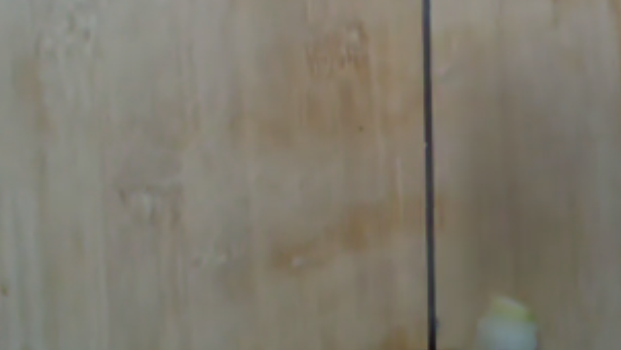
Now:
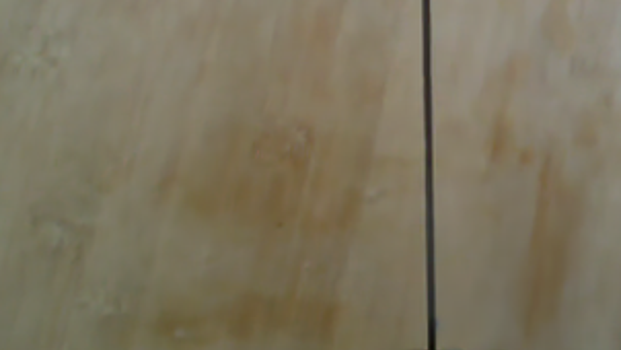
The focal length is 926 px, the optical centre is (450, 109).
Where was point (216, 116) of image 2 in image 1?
[262, 40]
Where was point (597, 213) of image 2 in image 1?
out of view
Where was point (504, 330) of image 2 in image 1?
[619, 169]
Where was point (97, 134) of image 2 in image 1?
[152, 94]
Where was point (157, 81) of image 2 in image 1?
[192, 23]
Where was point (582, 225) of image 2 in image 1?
out of view
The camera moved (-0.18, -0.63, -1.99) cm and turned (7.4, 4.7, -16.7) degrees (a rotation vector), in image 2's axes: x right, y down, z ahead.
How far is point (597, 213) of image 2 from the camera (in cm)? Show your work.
In image 1: out of view, so can't triangulate
Depth by eye ~ 31.9 cm
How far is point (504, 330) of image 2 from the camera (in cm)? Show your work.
In image 1: (619, 169)
Lens distortion: small
Without the rotation = (619, 169) rotated by (-7.4, -4.7, 16.7) degrees = (503, 324)
Parallax in y = 324 - 330 = -6 px, too small to triangulate
Depth by eye ~ 31.0 cm
